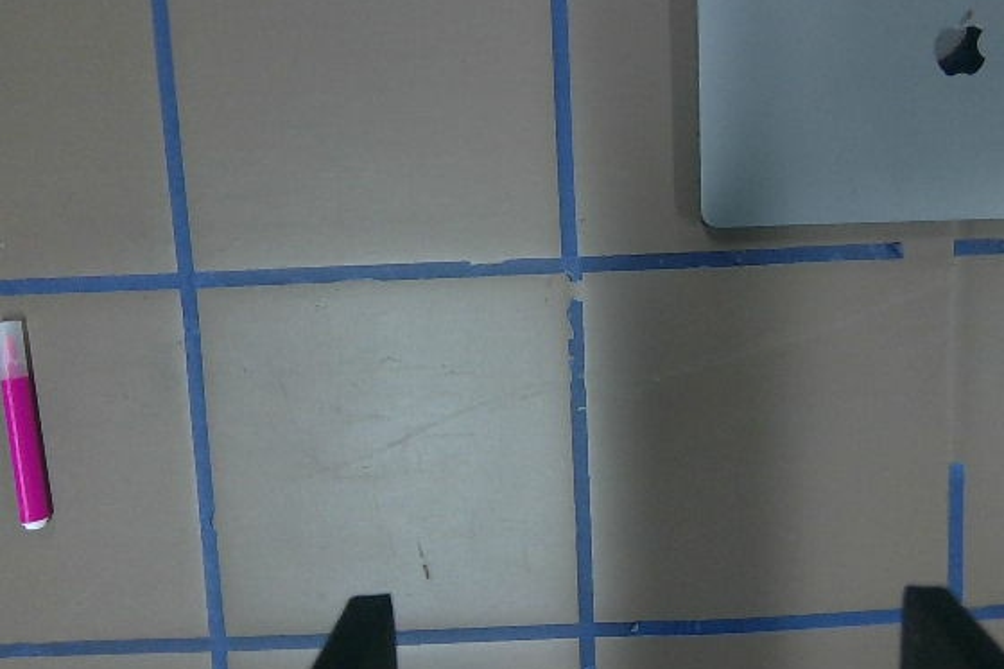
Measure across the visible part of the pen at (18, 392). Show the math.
Actual size ~ 13.3 cm
Opposite edges: (8, 319), (37, 527)
Apparent size = sqrt((37 - 8)**2 + (527 - 319)**2) = 210 px
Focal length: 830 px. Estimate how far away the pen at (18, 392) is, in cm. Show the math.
Depth = focal length * actual size / apparent size = 830 * 13.3 / 210 = 52.6 cm
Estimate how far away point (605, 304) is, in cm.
52.0
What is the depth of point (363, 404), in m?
0.527
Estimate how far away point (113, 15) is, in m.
0.500
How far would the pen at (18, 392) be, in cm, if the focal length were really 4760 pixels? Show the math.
Depth = focal length * actual size / apparent size = 4760 * 13.3 / 210 = 301.5 cm
